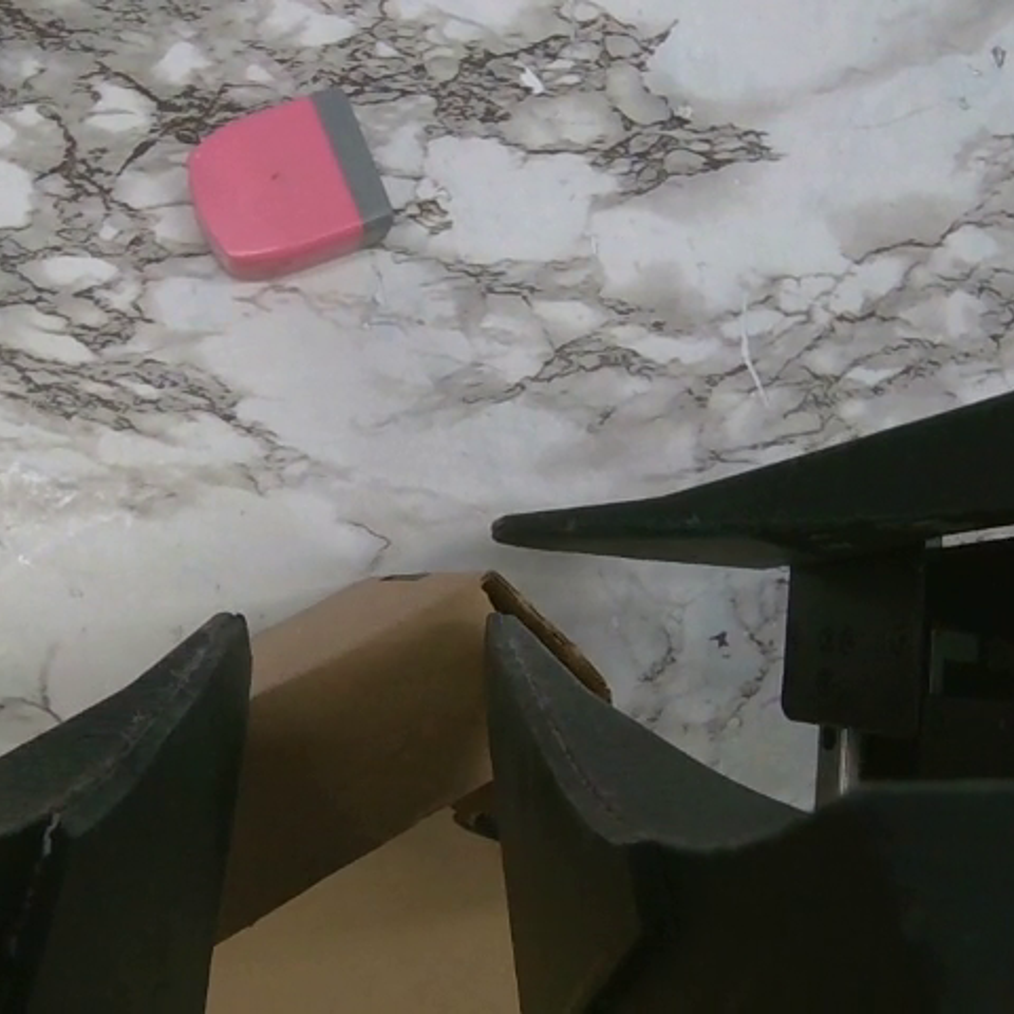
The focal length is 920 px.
check: width of the pink eraser near column 286, row 180 < 3 cm? Answer in JSON.
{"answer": false}

What's the camera depth reading for the pink eraser near column 286, row 180, in cm? Answer in JSON.
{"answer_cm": 25.9}

Tell me how far into the scene the box near column 366, row 888 sits, measured from the camera. Use cm. Answer in JSON.
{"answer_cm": 27.8}

